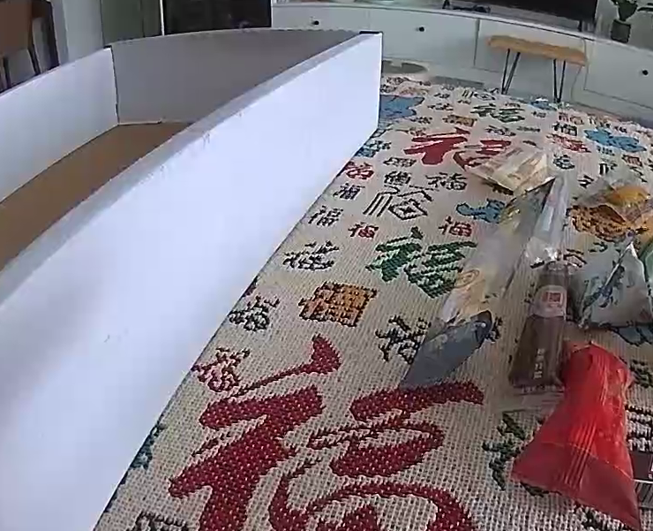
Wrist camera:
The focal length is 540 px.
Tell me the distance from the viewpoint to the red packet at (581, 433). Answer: around 15.1 centimeters
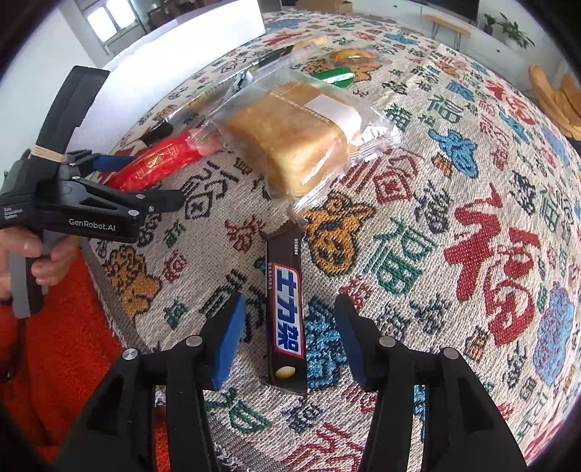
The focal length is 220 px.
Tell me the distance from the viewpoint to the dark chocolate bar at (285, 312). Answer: around 11.4 centimeters
